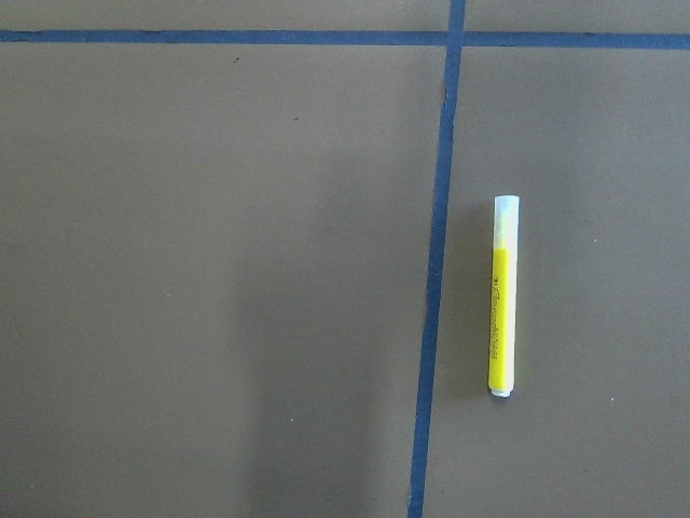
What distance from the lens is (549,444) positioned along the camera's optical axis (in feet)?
1.10

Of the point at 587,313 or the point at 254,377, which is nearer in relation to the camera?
the point at 587,313

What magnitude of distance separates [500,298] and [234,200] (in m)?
0.20

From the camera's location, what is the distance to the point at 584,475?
330 mm

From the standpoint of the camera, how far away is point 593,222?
33.3 centimetres

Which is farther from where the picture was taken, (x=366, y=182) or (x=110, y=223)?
(x=110, y=223)

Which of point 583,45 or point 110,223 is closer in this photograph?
point 583,45

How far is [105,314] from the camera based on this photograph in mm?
386

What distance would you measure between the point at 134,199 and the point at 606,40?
357mm

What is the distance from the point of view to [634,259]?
329mm

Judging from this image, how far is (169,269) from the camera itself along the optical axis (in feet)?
1.24

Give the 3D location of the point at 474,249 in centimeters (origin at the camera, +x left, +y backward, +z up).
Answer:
(-8.9, -34.5, 0.5)

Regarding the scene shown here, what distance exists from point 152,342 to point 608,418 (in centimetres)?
32.8

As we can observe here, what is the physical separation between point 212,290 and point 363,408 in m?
0.14

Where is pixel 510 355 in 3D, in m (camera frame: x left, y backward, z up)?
(-0.109, -0.330, -0.065)

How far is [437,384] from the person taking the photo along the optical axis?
0.35 m

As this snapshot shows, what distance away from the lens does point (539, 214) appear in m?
0.34

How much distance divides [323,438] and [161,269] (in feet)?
0.58

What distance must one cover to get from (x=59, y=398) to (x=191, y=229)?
0.17 m

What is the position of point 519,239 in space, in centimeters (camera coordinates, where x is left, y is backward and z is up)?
(-11.8, -34.0, 1.2)

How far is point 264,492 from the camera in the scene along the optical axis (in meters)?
0.36
